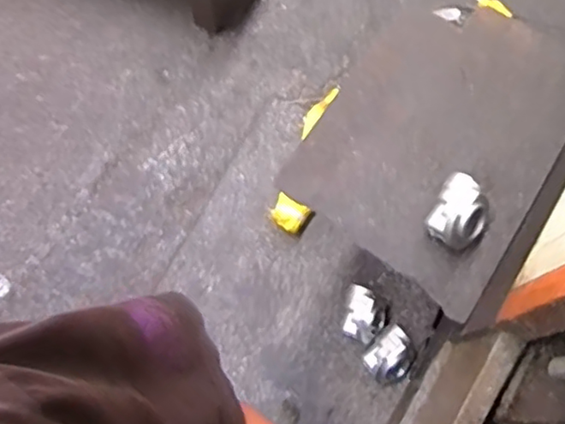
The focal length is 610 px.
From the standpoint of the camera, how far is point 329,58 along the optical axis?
70.42 inches

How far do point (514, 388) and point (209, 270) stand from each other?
0.769 m

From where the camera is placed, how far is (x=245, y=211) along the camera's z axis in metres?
1.497

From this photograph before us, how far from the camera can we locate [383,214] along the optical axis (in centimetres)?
113.9

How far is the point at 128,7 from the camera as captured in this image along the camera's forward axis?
182.8 centimetres

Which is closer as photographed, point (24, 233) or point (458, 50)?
point (458, 50)

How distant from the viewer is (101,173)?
5.390 feet

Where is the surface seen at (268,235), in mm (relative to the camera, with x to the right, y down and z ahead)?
(-34, 58, 1480)

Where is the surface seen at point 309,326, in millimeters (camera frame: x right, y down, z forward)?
(62, 261, 1397)

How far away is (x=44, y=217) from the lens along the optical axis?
164.9 cm

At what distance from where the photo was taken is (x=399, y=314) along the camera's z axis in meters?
1.410

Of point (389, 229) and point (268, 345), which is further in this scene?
point (268, 345)

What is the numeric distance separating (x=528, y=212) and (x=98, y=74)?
128.2 cm

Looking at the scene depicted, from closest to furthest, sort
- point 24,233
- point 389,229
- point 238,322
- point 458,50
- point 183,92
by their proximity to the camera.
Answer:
point 389,229
point 458,50
point 238,322
point 24,233
point 183,92

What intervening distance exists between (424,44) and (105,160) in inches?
35.00

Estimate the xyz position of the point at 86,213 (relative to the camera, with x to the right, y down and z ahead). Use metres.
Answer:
(-0.518, 0.005, 1.634)

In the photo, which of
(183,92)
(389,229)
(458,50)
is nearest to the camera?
(389,229)

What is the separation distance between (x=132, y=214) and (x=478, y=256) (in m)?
0.926

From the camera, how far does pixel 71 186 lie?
5.447ft

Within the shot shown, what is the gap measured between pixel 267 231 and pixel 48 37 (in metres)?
0.931

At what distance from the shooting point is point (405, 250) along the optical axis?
1098 mm

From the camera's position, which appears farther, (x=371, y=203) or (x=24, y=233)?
(x=24, y=233)

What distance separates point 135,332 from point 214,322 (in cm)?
112.9
